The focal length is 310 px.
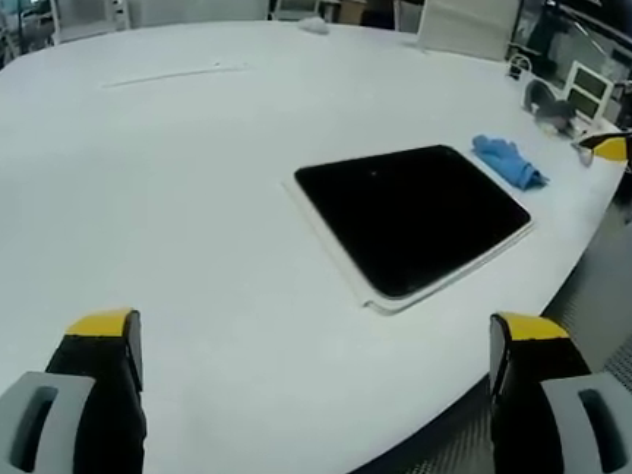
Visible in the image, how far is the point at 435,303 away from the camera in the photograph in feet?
0.769

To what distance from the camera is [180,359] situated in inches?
6.92

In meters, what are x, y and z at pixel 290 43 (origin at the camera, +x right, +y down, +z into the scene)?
(-0.073, -0.544, 0.752)

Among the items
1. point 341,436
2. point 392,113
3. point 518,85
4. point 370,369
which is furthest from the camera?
point 518,85

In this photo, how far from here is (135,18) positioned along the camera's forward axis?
88.2cm

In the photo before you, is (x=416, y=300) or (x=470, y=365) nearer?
(x=470, y=365)

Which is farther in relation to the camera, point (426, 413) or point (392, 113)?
point (392, 113)

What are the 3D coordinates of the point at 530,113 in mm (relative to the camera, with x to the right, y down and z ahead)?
(649, -343, 711)

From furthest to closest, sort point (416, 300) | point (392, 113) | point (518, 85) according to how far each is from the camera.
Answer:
point (518, 85)
point (392, 113)
point (416, 300)

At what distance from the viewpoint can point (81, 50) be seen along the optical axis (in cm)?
64.8

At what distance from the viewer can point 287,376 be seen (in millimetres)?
181

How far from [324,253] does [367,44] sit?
0.887m

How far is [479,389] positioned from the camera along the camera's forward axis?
0.589ft

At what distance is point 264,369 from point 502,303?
207mm

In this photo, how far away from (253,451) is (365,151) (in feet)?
1.199

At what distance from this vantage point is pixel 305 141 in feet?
1.312

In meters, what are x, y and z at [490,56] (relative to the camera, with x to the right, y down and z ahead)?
(0.896, -0.872, 1.181)

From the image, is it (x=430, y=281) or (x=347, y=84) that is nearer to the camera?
(x=430, y=281)

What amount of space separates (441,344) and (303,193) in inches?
7.62

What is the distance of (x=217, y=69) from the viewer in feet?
1.872

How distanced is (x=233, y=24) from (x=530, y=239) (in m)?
1.085

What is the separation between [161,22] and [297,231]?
115.2 cm

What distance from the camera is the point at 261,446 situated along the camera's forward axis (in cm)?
14.6
